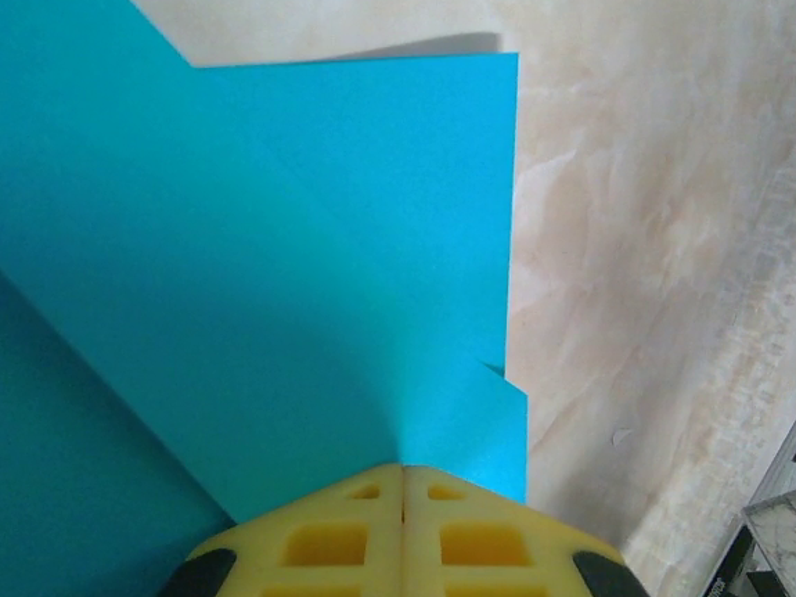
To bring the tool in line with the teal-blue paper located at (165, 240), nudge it left.
